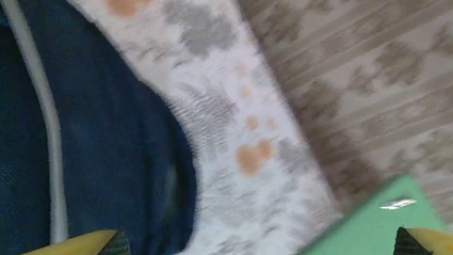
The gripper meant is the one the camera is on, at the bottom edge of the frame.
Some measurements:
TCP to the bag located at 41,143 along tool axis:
148 millimetres.
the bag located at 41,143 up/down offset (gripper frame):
Down 66 millimetres.
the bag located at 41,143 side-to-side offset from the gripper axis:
Left 134 millimetres.
